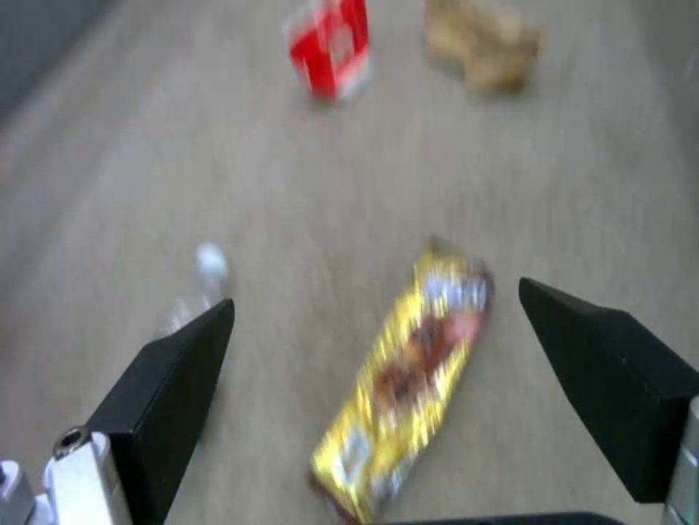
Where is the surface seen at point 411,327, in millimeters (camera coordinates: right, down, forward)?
(55, 46, 316)

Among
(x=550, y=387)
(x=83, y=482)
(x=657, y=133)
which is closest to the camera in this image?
(x=83, y=482)

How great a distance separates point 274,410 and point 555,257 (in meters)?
0.28

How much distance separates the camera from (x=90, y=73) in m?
0.73

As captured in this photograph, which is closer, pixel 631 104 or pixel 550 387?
pixel 550 387

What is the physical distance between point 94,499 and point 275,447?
259mm

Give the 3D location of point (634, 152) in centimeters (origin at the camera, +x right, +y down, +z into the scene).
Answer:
(30.0, -8.3, 37.4)

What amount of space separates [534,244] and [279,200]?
28.8 cm

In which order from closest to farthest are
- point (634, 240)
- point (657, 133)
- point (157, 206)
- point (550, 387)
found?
point (550, 387), point (634, 240), point (657, 133), point (157, 206)

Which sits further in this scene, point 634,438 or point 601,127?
point 601,127

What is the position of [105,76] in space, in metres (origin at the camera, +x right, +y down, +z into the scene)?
(-0.490, -0.273, 0.714)

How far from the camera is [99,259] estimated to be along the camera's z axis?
1.518 ft

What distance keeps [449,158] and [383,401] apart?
0.779ft

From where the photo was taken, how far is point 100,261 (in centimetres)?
46.0

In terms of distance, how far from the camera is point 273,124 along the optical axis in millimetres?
523

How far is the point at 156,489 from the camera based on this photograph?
0.257ft

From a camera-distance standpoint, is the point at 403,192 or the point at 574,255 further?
the point at 403,192

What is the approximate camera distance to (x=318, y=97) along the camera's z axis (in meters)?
0.53

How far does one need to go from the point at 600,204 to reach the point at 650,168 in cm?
6.4

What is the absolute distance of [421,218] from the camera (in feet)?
1.27

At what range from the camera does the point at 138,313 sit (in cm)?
40.6

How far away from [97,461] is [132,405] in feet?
0.04

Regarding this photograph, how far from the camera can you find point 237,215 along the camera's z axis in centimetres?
44.9
